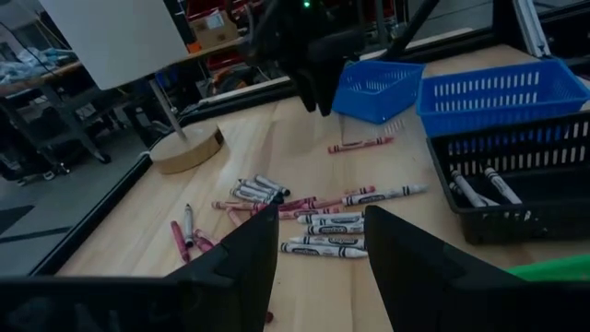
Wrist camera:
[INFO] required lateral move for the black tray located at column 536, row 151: Right.
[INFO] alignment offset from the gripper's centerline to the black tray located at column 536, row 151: 21.9 centimetres to the right, 2.7 centimetres down.
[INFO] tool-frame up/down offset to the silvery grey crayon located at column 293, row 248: 12.1 centimetres down.
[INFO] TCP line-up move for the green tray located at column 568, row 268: 13.7 centimetres to the right, 5.1 centimetres down.
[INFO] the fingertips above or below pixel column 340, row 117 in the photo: Below.
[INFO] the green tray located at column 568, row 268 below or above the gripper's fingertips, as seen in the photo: Below.
